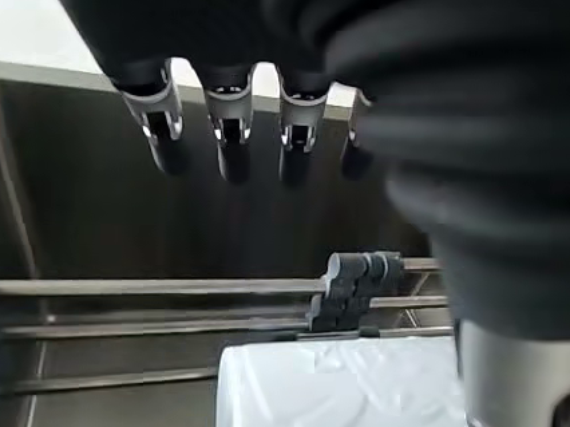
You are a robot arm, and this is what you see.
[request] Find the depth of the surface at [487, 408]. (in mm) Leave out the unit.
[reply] 70
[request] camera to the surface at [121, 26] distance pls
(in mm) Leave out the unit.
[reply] 86
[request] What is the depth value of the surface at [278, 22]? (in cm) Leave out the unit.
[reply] 6.8
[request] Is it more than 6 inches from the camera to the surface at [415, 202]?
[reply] No.
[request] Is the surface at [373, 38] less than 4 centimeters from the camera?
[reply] No.
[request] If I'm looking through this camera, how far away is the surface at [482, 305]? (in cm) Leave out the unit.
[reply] 6.0
